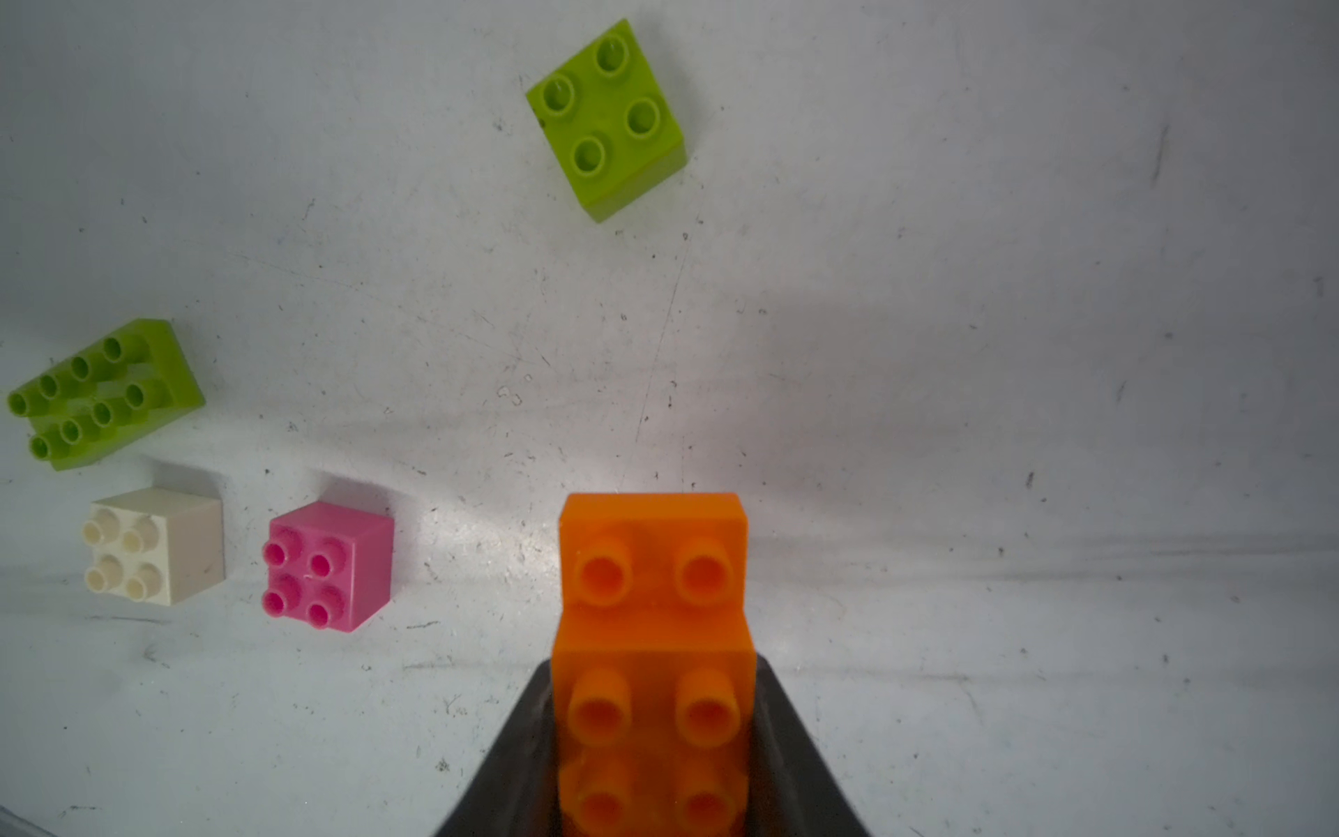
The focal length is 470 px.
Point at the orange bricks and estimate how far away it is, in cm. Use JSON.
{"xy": [651, 579], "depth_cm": 8.2}
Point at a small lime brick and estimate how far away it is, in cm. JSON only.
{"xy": [609, 121], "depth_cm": 12.4}
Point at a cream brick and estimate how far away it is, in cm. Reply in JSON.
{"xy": [156, 544], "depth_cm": 16.0}
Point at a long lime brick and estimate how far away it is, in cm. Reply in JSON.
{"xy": [102, 395], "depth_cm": 16.1}
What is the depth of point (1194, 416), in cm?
13.2
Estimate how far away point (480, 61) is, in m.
0.144
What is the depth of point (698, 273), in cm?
14.4
